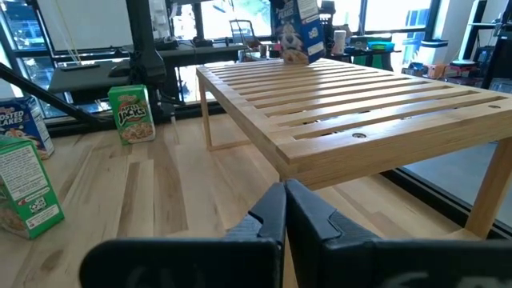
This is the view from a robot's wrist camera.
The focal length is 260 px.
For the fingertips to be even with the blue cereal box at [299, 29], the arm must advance 384mm.
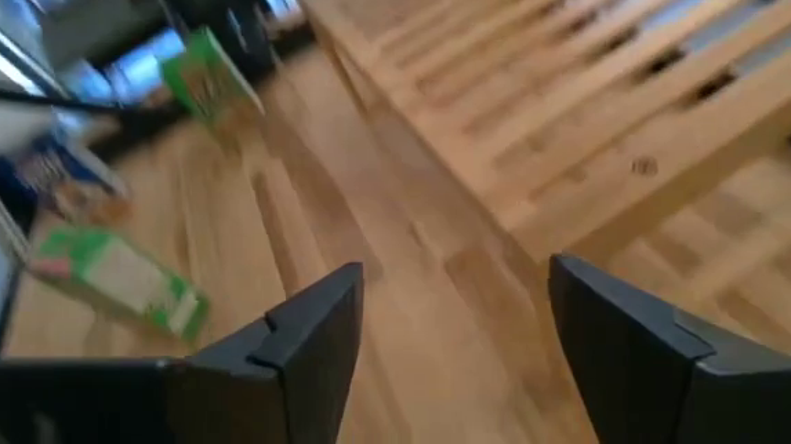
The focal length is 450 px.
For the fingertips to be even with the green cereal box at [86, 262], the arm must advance 193mm.
